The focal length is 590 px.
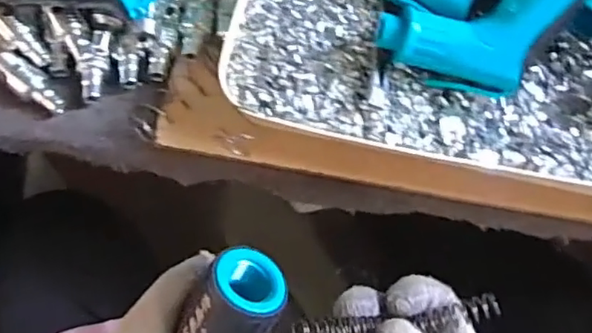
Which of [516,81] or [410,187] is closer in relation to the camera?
[516,81]

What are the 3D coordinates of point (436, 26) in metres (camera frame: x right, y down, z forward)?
(0.079, -0.079, 0.327)

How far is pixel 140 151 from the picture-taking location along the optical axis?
0.386 metres

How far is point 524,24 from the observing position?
0.325 metres

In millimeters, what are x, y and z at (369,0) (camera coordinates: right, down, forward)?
(47, -106, 366)

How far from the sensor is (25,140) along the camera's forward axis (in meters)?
0.382

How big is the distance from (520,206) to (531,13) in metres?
0.135

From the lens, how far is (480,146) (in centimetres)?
35.2

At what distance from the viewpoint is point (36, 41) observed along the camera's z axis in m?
0.372

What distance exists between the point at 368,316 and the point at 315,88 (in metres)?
0.130

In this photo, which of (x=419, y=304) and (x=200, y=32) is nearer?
(x=419, y=304)

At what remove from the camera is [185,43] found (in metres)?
0.388

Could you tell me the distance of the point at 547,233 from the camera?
1.329 ft

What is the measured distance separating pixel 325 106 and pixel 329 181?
0.064 m

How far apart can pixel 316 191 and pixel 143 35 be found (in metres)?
0.152

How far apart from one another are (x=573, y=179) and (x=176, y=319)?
24.2cm

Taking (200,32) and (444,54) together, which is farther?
(200,32)

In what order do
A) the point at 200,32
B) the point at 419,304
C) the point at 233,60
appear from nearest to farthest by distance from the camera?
the point at 419,304 → the point at 233,60 → the point at 200,32

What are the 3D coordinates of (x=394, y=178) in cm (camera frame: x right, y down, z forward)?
(6.4, 0.7, 39.4)

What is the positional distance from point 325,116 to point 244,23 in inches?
3.09

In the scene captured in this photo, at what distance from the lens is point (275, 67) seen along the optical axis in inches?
13.83

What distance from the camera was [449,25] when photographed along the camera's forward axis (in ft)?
1.078

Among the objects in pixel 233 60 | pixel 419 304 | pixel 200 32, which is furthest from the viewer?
pixel 200 32
